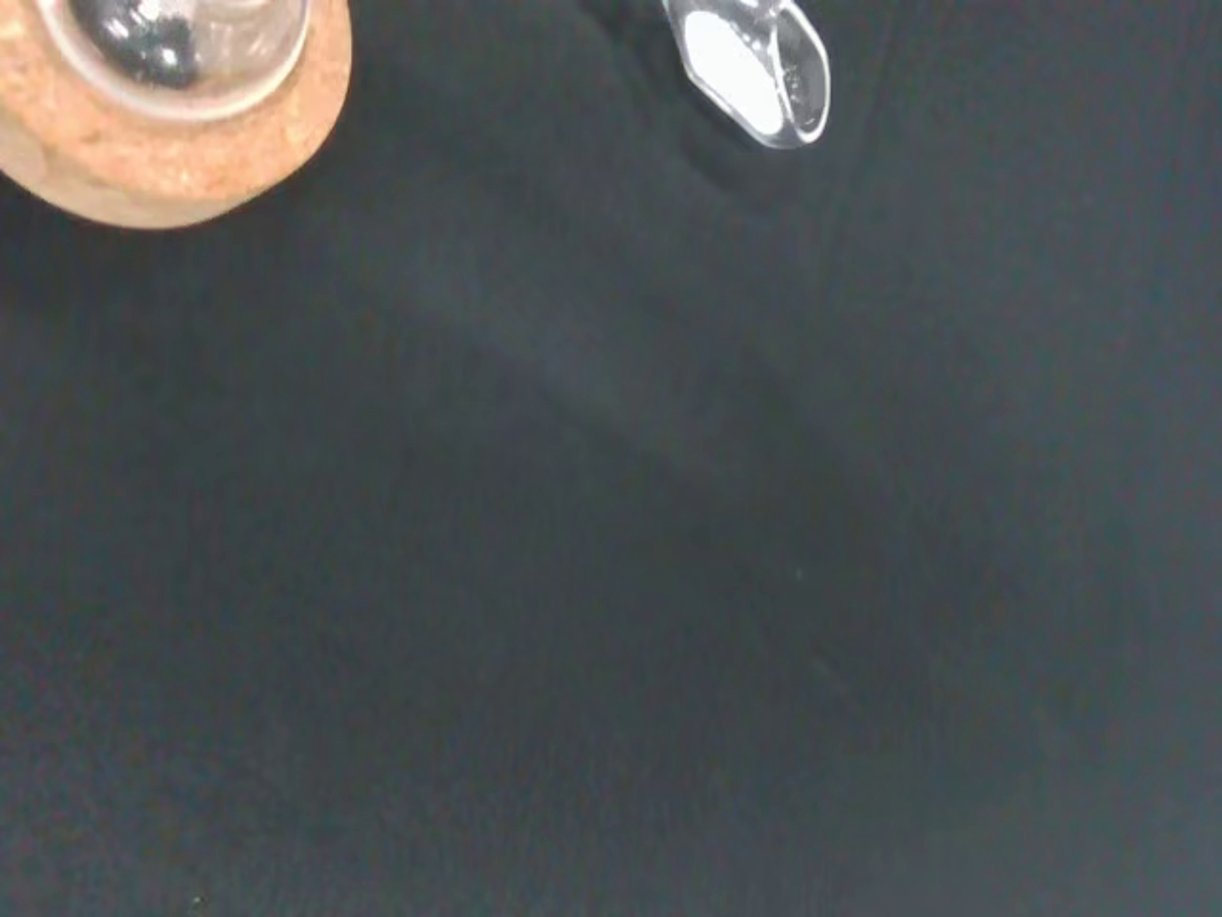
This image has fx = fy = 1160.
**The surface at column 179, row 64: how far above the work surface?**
It's 0.030 metres up.

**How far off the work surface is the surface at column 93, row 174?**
Its height is 0.027 metres.

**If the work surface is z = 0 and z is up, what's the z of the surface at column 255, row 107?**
It's 0.031 metres up.

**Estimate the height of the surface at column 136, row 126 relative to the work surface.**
It's 0.030 metres up.

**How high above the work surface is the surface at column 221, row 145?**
It's 0.030 metres up.

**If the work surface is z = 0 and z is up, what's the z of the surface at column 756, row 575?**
It's 0.000 metres up.

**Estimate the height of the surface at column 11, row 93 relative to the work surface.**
It's 0.031 metres up.

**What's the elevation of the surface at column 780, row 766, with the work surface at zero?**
It's 0.000 metres up.

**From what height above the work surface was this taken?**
The camera is at 0.253 metres.

